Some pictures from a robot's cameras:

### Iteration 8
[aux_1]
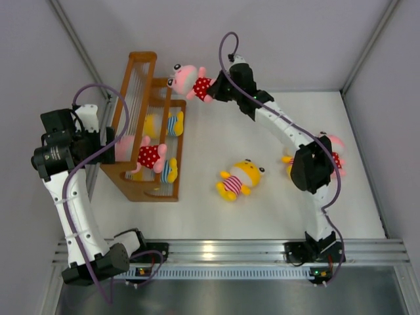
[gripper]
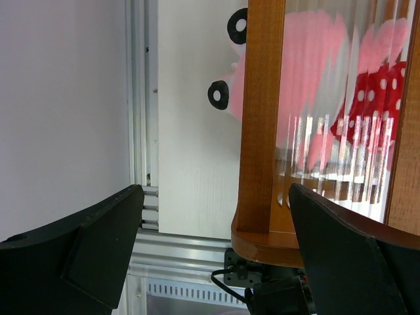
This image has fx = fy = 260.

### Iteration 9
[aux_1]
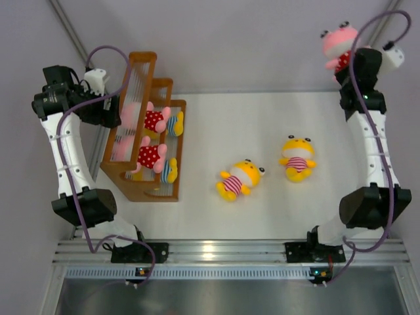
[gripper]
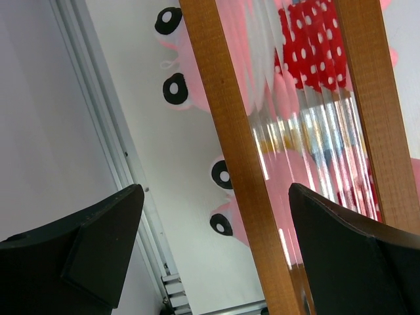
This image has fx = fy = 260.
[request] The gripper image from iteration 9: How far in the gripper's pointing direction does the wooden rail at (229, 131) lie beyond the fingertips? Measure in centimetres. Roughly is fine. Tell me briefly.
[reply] The wooden rail at (229, 131): 3 centimetres.
